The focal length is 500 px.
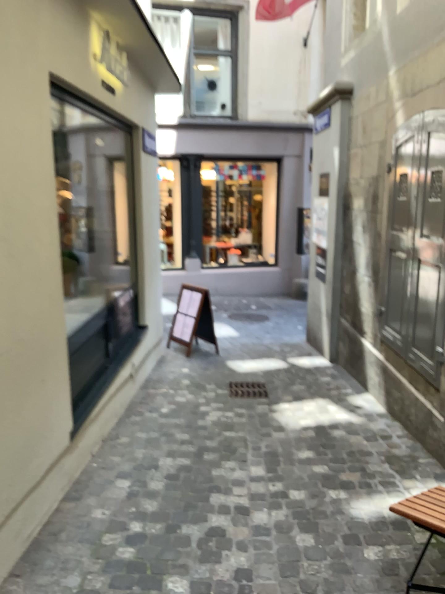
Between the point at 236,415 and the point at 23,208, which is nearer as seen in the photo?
the point at 23,208

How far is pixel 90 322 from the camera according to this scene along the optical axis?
3682 millimetres

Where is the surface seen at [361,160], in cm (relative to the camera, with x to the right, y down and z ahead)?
(129, -126, 466)

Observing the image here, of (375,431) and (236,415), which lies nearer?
(375,431)

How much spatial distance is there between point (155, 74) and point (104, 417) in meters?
3.05

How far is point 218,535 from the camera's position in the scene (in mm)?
2396

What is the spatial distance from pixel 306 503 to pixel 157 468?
0.93 meters

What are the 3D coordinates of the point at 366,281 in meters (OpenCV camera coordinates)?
(1.28, -0.13, 4.48)

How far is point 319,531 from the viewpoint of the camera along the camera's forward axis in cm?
242

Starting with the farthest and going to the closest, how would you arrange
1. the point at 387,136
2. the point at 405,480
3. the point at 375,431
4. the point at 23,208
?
the point at 387,136, the point at 375,431, the point at 405,480, the point at 23,208

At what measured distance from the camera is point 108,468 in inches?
119

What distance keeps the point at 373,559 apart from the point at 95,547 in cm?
125

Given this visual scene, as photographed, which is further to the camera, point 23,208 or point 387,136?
point 387,136

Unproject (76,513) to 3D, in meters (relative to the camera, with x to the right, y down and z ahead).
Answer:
(-0.75, 1.10, 2.54)

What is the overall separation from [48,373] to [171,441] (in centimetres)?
131

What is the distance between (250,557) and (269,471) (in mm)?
846

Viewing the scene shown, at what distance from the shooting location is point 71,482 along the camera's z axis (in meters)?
2.79

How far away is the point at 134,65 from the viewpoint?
4.18 metres

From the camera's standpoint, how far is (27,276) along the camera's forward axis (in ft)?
7.31

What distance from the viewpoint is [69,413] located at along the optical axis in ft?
9.06

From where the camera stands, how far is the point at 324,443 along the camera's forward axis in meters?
3.44

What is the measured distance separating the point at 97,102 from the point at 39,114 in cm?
103

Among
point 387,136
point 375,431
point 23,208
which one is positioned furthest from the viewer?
point 387,136
